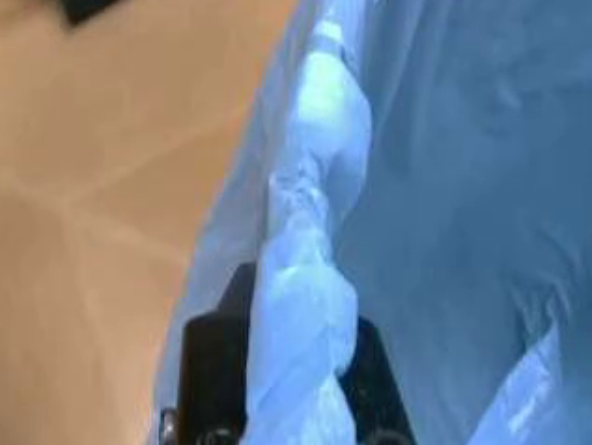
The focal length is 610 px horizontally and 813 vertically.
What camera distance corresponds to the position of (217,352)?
106mm

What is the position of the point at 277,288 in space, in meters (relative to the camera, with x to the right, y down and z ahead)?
(-0.003, 0.008, 0.101)

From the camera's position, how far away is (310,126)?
119 millimetres

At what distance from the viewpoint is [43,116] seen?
1.583 feet

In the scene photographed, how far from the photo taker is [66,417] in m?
0.397

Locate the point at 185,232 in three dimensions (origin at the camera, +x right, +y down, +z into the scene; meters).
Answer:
(-0.082, 0.006, 0.453)

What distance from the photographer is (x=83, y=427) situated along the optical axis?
395 mm

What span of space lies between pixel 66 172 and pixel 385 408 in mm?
418

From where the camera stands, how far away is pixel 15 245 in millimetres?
440

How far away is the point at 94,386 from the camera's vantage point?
406mm

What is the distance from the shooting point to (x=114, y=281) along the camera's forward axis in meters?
0.435

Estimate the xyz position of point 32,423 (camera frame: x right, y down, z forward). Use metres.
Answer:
(-0.181, 0.103, 0.394)

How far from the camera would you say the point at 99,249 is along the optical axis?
443 millimetres

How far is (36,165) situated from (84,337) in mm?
120
